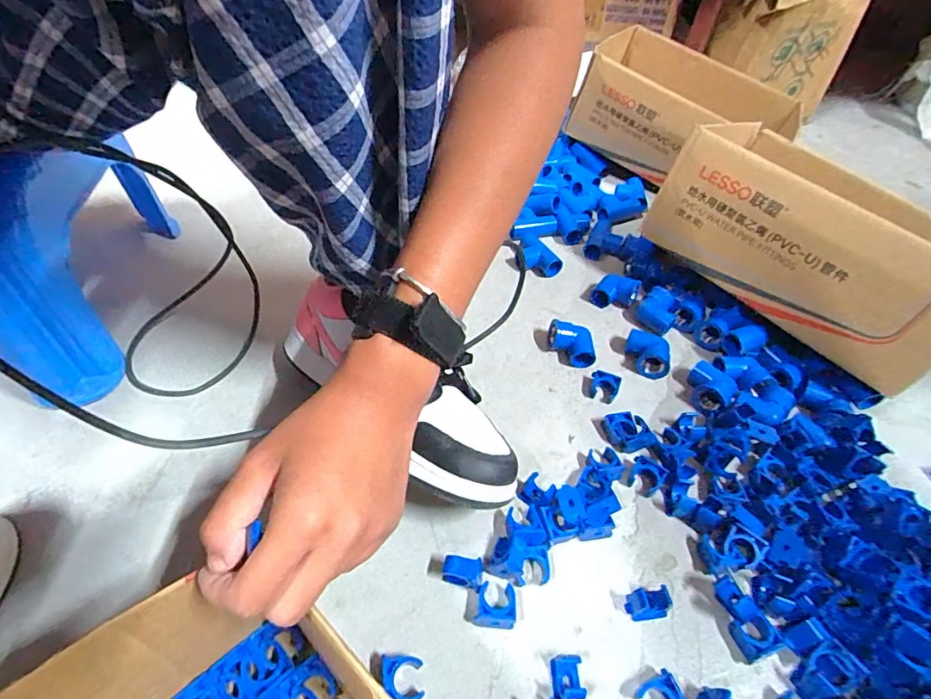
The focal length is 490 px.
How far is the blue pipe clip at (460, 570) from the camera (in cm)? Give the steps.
Edge pixels: (441, 571), (483, 571)
Actual size ≈ 3.0 cm
Apparent size = 483 − 441 = 42 px
Depth = focal length × actual size / apparent size = 490 × 3.0 / 42 = 35.0 cm
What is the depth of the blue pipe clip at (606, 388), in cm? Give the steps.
Edge pixels: (605, 371), (605, 403)
Actual size ≈ 3.1 cm
Apparent size = 403 − 371 = 32 px
Depth = focal length × actual size / apparent size = 490 × 3.1 / 32 = 47.5 cm
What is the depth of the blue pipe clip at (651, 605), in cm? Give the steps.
Edge pixels: (624, 604), (672, 603)
Actual size ≈ 3.5 cm
Apparent size = √((672 − 624)² + (604 − 603)²) = 48 px
Depth = focal length × actual size / apparent size = 490 × 3.5 / 48 = 35.7 cm
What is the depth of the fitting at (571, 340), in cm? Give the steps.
Edge pixels: (546, 343), (593, 343)
Actual size ≈ 4.9 cm
Apparent size = 593 − 546 = 47 px
Depth = focal length × actual size / apparent size = 490 × 4.9 / 47 = 51.1 cm
